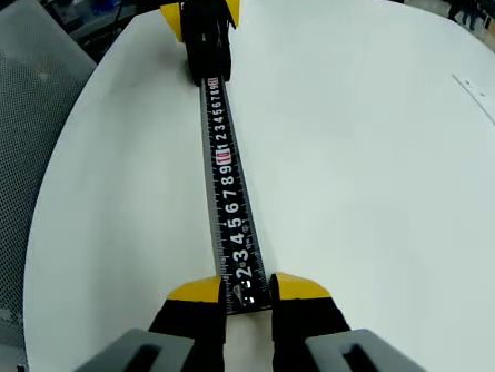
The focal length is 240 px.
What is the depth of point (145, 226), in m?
0.149
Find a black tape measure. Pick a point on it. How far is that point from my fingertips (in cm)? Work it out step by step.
Where the fingertips would meet: pixel (258, 274), depth ≈ 12.5 cm
Black tape measure: pixel (240, 263), depth ≈ 12.1 cm
Forward = object depth − fingertip depth = 12.1 − 12.5 = -0.4 cm
Right of the fingertips ≈ -1.0 cm
Down from the fingertips ≈ -0.9 cm
Straight-line distance = √(forward² + right² + down²) = √((-0.4)² + (-1.0)² + (-0.9)²) = 1.4 cm
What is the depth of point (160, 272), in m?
0.131
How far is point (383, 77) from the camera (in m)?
0.244
